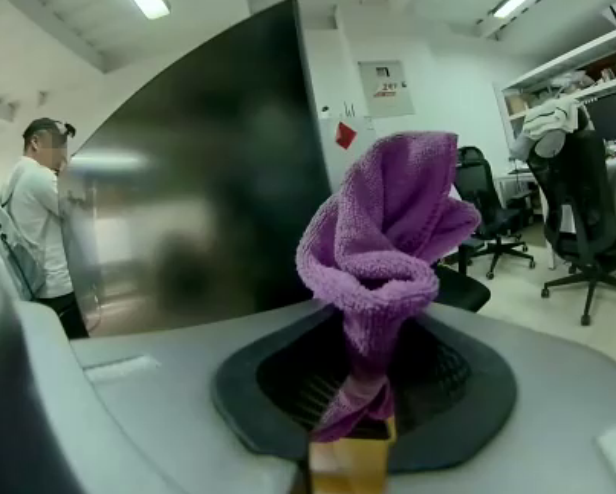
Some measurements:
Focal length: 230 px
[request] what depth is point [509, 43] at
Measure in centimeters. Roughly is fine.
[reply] 151
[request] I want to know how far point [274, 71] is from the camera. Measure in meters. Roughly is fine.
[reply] 0.14
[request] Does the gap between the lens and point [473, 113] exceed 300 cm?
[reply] No.
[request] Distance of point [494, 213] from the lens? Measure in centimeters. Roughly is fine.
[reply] 135
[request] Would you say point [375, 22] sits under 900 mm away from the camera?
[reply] No.
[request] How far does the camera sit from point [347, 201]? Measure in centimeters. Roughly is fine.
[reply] 9
